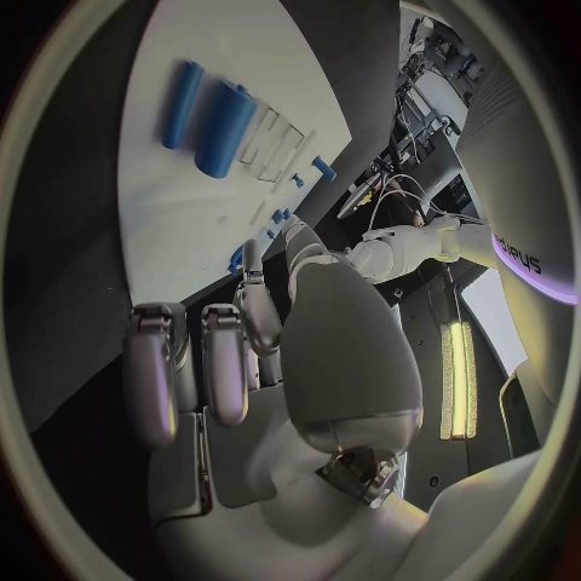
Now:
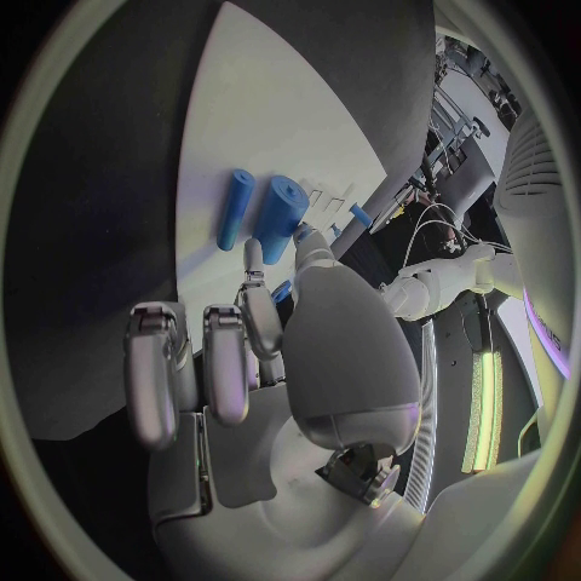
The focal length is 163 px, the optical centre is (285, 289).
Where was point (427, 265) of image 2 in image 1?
[391, 230]
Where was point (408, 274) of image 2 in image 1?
[372, 237]
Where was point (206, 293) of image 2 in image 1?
[154, 222]
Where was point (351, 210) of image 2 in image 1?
[315, 163]
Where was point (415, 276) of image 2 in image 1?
[379, 239]
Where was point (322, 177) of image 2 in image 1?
[281, 105]
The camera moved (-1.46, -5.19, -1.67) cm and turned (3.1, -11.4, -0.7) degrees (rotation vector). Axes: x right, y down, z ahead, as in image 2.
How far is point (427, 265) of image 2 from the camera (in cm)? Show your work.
Match in image 1: (391, 230)
Lens distortion: too large to triangulate
Estimated depth ≈ 31.3 cm
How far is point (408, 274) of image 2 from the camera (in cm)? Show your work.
Match in image 1: (372, 237)
Lens distortion: too large to triangulate
Estimated depth ≈ 32.5 cm
